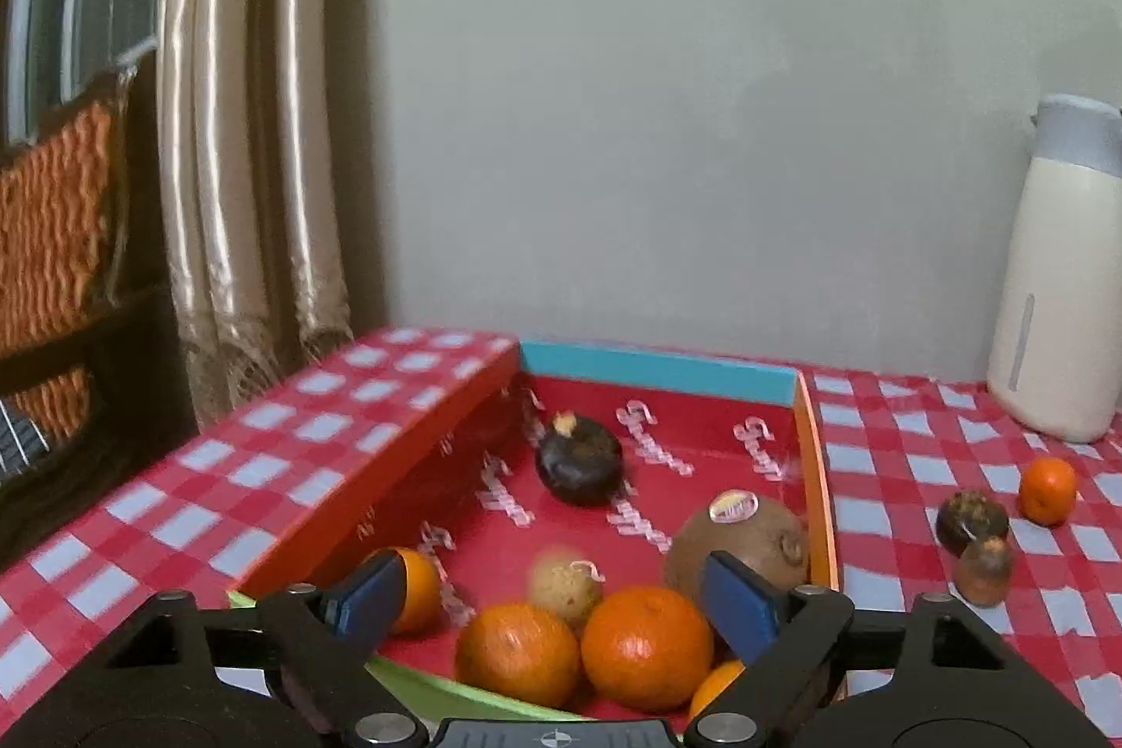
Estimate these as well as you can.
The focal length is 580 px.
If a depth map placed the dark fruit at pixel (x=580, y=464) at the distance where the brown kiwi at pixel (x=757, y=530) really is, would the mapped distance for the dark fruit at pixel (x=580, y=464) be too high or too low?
too low
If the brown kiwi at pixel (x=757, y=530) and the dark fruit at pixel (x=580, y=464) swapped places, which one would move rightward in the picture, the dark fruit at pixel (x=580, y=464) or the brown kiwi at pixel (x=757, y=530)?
the dark fruit
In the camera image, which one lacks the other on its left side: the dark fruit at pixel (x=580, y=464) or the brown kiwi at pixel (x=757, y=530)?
the dark fruit
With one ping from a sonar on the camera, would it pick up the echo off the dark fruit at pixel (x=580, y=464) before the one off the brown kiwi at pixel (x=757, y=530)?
no
